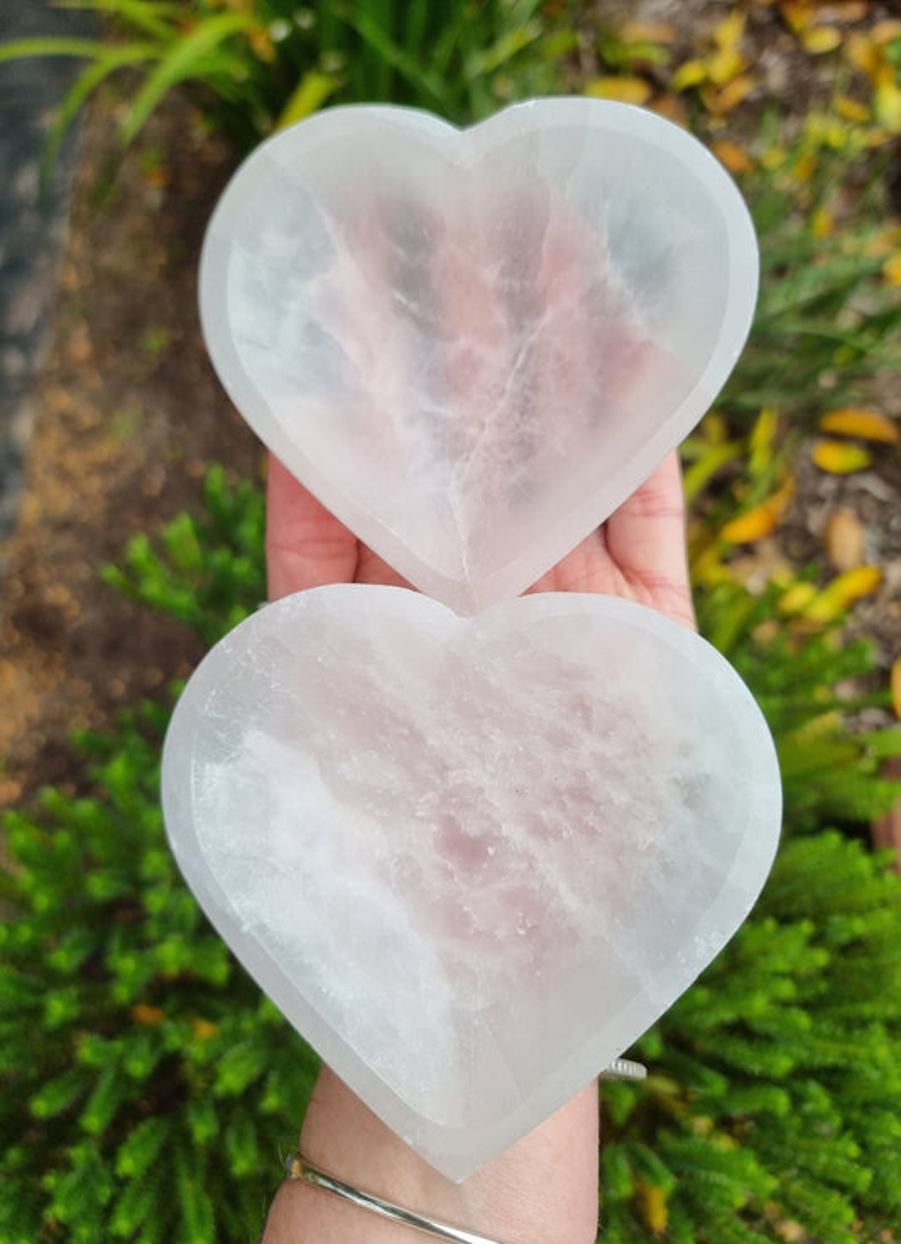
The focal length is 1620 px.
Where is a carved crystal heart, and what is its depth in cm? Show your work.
Position in the image: (469, 839)
Edges: (164, 798), (763, 879)
Span in pixels = sqrt((763 - 164)^2 + (879 - 798)^2) = 604 px
Actual span: about 12.0 cm
Distance from the camera = focal length * actual span / span in pixels = 1620 * 12.0 / 604 = 32.2 cm
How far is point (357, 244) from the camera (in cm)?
34.3
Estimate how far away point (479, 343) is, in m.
0.344
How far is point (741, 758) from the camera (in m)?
0.315
